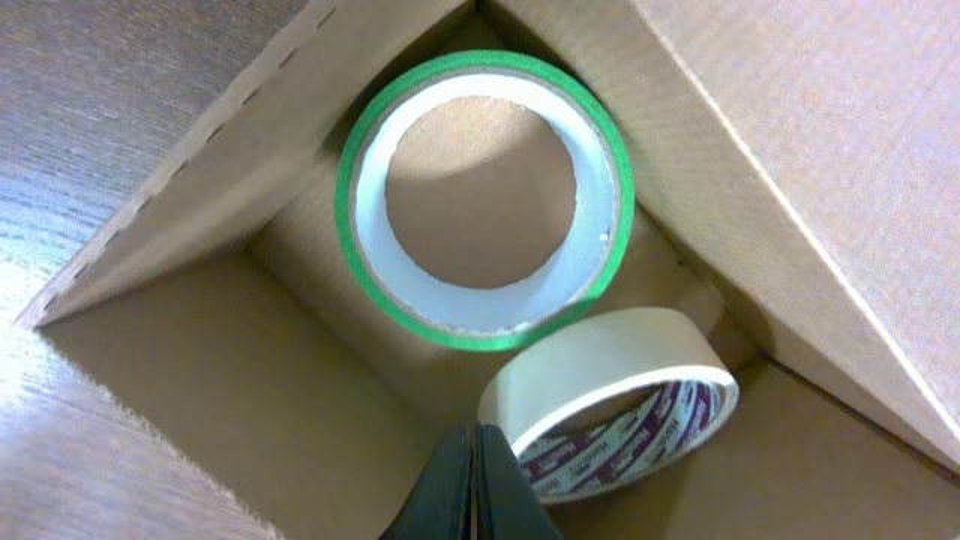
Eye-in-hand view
Projected onto the approach axis, the distance from the fingertips to the green tape roll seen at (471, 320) comes to 8.2 cm.
I need to move sideways to line up with the green tape roll, and the move is 0.2 cm to the left.
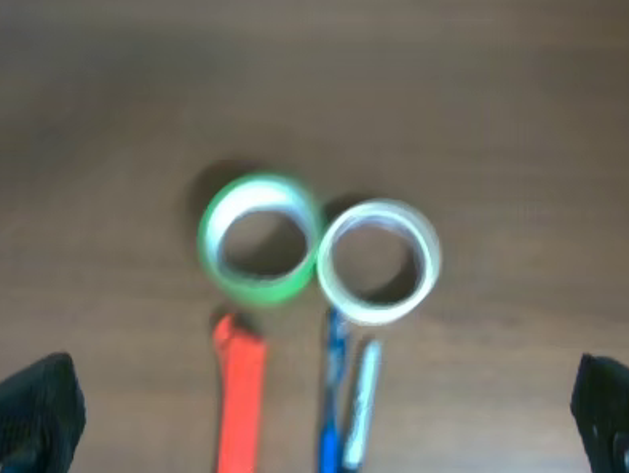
Projected onto the approach axis, the distance from the fingertips to the blue pen seen at (334, 321) comes to 25.6 cm.
I need to move sideways to line up with the green tape roll, and the move is 5.8 cm to the left.
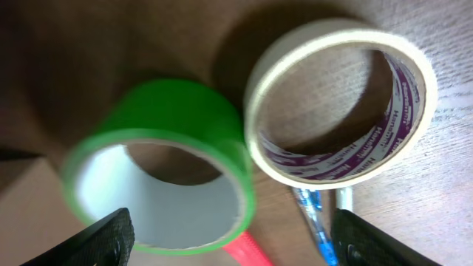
Projected onto the approach axis, the distance from the fingertips to the green tape roll comes to 2.0 cm.
I need to move sideways to line up with the blue pen, and the move is 5.2 cm to the right.
